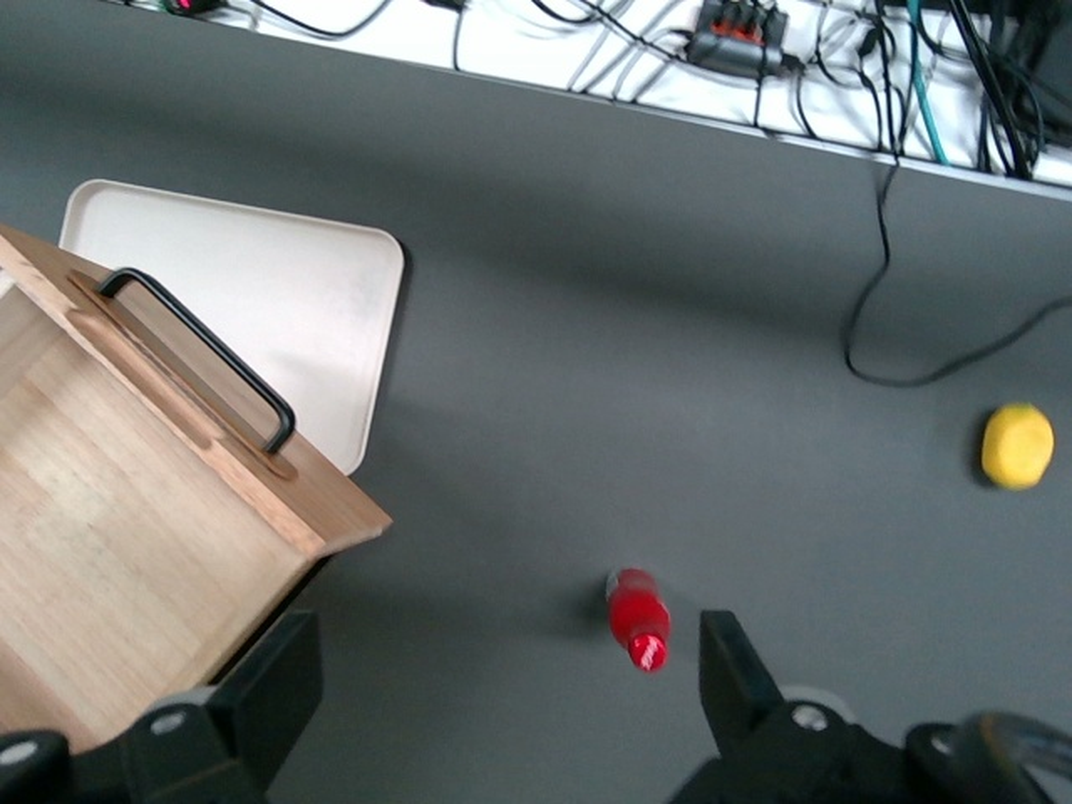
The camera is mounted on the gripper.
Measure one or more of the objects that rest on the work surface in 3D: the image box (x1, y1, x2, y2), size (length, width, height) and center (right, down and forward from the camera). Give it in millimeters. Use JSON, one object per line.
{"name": "red bottle", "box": [606, 568, 672, 673], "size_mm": [45, 39, 191], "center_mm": [88, 182, 571]}

